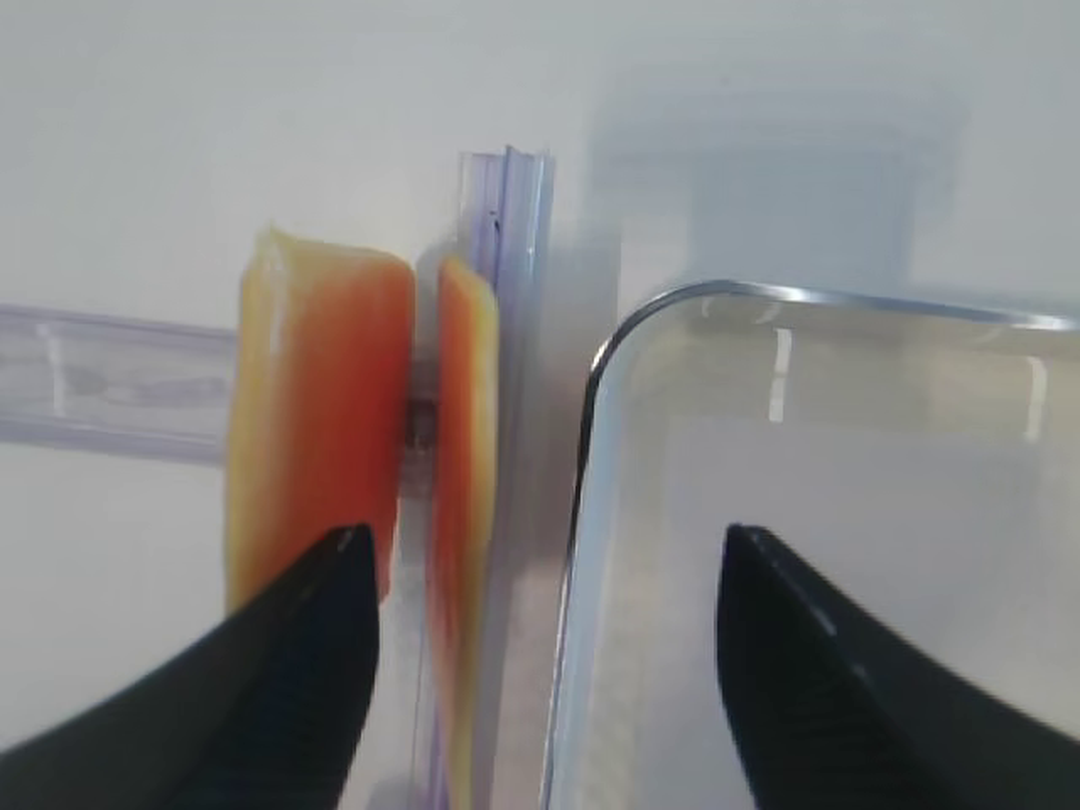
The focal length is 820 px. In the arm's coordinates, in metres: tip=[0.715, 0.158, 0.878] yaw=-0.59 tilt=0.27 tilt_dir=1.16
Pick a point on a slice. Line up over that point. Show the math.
Slice: at (316, 426)
Going straight down, the gripper lands at: (559, 438)
Gap right in the image: about -0.036 m
Gap up in the image: about 0.018 m
Image right, in the arm's axes = (cos(yaw), sin(yaw)) = (cos(-0.59), sin(-0.59)) = (0.831, -0.556)
Image up, in the arm's axes = (-sin(yaw), cos(yaw)) = (0.556, 0.831)
Move = gap right * image right + gap up * image up = -0.036 * (0.831, -0.556) + 0.018 * (0.556, 0.831) = (-0.020, 0.035) m
Target = tip + move = (0.715, 0.158) + (-0.020, 0.035) = (0.695, 0.193) m
Length of the move = sqrt((-0.020)^2 + 0.035^2) = 0.040 m
Already lined up (within 0.02 m)? 0.040 >= 0.02, so no
